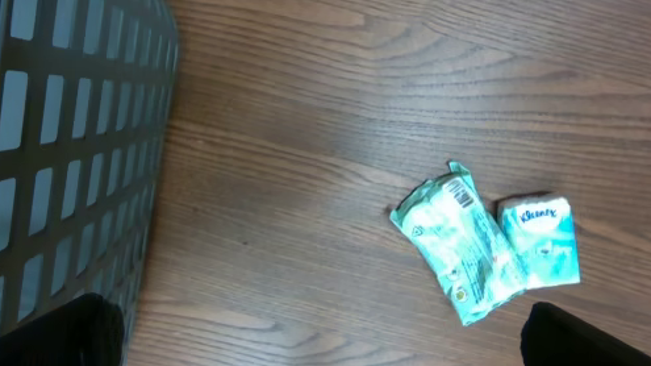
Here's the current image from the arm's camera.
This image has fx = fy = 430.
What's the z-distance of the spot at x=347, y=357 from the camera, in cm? The camera is 40.6 cm from the spot at x=347, y=357.
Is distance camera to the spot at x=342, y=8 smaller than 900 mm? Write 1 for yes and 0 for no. 1
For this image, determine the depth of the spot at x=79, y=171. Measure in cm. It's roughly 18.9 cm from the lens.
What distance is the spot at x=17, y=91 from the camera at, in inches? Roughly 5.1 in.
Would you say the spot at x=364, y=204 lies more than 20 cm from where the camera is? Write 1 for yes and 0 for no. 1
